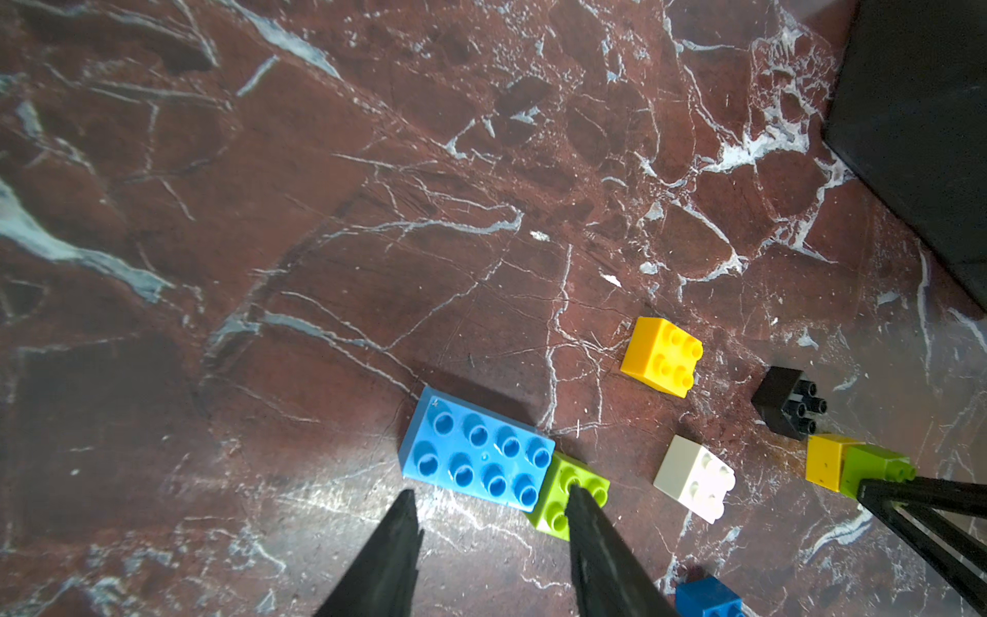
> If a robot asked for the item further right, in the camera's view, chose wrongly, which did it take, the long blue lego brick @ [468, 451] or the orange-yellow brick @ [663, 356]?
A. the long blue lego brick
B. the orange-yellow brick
A
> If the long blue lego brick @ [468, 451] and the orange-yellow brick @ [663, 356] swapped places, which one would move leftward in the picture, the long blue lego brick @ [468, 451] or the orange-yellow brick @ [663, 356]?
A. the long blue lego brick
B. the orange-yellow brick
B
